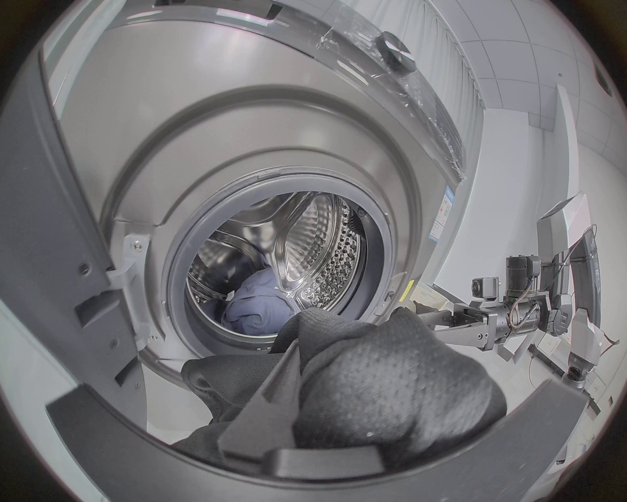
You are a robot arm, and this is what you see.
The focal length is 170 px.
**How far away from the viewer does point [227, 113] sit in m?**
Somewhere near 0.099 m.

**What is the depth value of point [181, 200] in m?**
0.110 m.

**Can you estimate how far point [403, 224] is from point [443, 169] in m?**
0.131 m or so.

